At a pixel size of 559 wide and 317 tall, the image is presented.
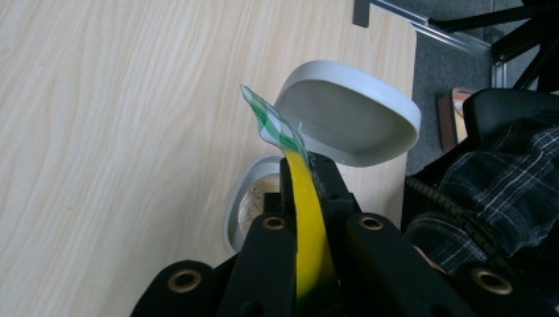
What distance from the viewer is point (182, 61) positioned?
299 mm

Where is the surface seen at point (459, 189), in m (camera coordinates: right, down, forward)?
(0.169, 0.029, 0.267)

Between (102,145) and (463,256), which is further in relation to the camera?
(102,145)

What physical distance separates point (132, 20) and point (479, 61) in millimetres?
1528

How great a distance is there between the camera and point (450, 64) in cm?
128.1

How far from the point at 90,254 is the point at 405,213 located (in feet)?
1.075

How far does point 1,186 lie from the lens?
0.784ft

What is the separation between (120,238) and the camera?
0.821 ft

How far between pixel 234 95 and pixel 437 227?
230 millimetres

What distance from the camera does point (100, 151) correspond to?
0.861ft

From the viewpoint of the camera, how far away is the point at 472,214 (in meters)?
0.244

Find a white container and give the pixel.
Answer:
[244, 210]

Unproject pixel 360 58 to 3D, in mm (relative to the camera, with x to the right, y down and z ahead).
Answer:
(100, -124, 354)

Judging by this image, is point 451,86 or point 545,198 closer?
point 545,198

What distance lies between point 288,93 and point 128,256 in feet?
0.681

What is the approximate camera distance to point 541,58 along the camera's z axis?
1130 millimetres

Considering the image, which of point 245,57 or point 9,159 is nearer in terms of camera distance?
point 9,159

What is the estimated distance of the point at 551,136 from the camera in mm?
278
